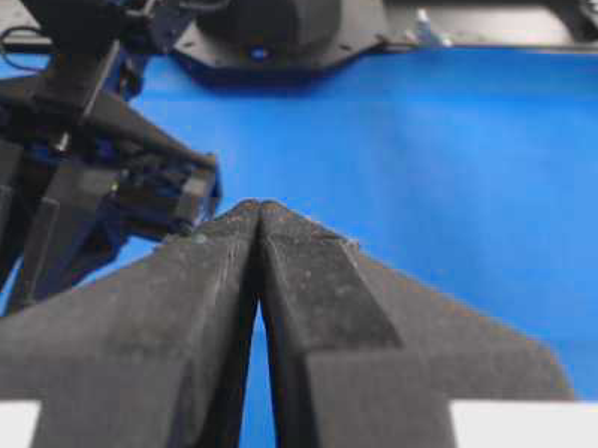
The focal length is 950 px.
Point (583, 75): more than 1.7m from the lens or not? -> no
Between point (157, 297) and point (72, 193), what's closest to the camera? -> point (157, 297)
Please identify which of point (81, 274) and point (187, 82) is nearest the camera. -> point (81, 274)
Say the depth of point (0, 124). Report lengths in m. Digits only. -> 0.38
